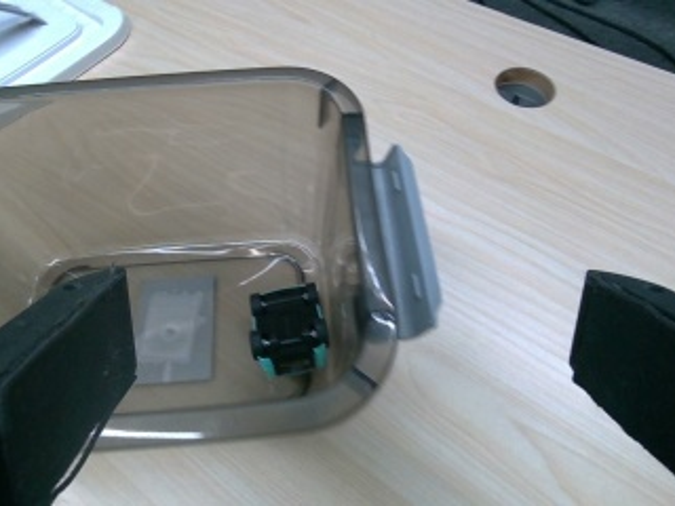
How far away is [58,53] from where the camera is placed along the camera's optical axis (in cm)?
40.7

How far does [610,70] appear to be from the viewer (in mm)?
409

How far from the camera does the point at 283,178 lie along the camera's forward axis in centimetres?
26.8

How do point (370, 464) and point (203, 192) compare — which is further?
point (203, 192)

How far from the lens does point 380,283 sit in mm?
165

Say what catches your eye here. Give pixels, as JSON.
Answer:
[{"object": "flat clear packet", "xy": [174, 327]}]

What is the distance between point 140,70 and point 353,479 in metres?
0.378

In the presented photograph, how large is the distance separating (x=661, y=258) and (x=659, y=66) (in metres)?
1.368

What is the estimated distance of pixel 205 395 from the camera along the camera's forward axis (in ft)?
0.882

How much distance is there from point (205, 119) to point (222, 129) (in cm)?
1.0

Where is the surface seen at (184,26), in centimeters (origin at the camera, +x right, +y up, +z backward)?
(-14.9, 22.1, -43.6)

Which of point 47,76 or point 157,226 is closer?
point 157,226

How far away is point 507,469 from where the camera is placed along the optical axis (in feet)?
0.838

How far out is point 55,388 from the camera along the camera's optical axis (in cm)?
6.0

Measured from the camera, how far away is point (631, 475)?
25.6 centimetres

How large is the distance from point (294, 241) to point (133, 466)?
16.8cm

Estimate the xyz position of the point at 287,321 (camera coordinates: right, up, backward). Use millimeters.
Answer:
(-27, -37, -247)
